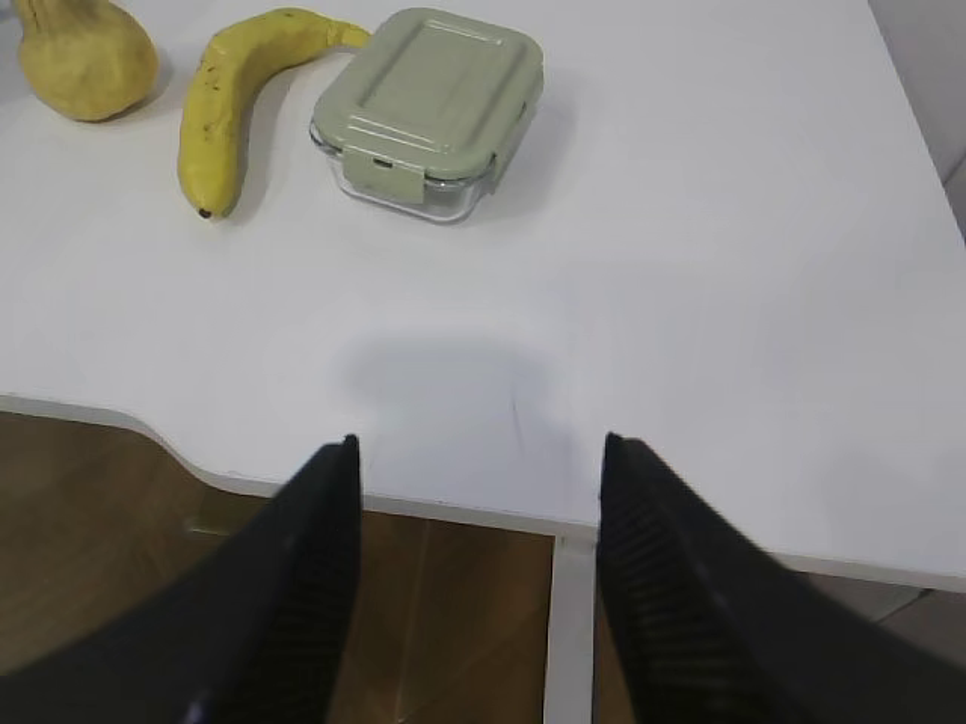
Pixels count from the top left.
the banana gripper-relative location = Left by 136 millimeters, up by 15 millimeters and forward by 356 millimeters.
gripper tip distance to the pear = 419 millimeters.
range to the lunch box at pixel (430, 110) from gripper tips = 317 millimeters.
